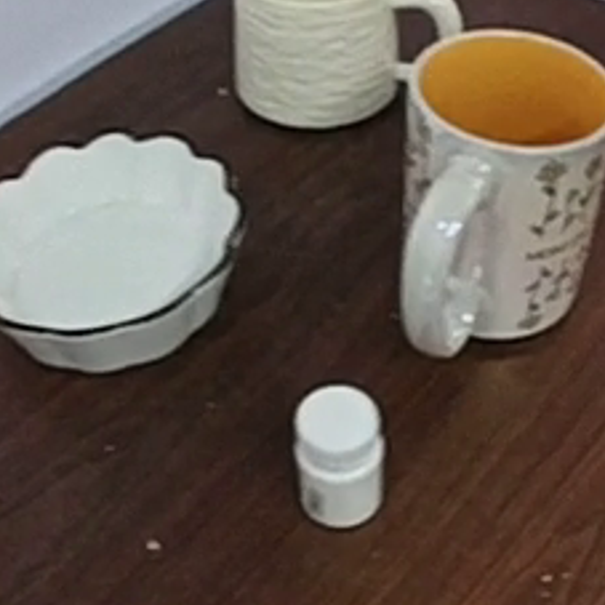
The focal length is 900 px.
1. Is the claim 'the flowered mug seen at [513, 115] is not on the right side of the photo' correct?
1: yes
2: no
2
2. To lose sight of the flowered mug as quickly as possible by panning, which way should the camera go, right or left?
1: left
2: right
1
